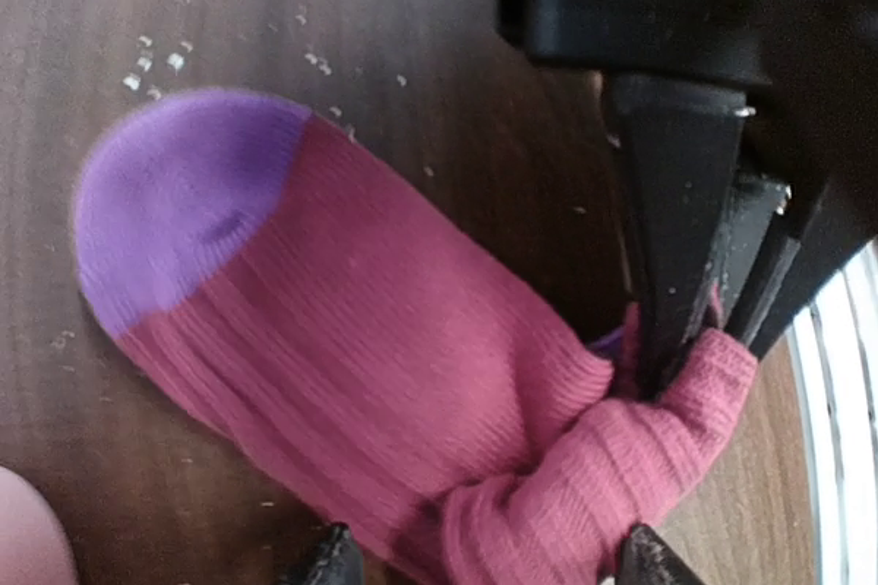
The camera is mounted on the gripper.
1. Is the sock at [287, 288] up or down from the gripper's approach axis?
up
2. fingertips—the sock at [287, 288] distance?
~7.1 centimeters
